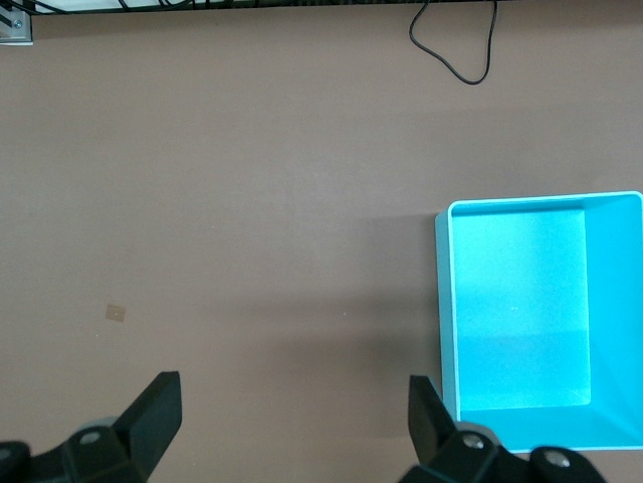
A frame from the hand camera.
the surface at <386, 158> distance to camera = 22.9 inches
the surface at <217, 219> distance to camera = 23.2 inches
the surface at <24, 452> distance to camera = 4.1 inches
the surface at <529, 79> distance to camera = 22.6 inches
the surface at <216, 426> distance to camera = 23.4 inches
